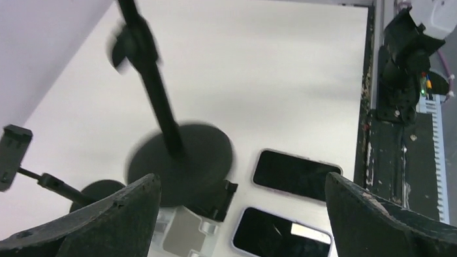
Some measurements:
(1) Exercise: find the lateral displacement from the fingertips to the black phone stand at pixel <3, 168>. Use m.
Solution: Left: 0.267 m.
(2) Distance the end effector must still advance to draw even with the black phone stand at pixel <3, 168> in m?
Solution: 0.098 m.
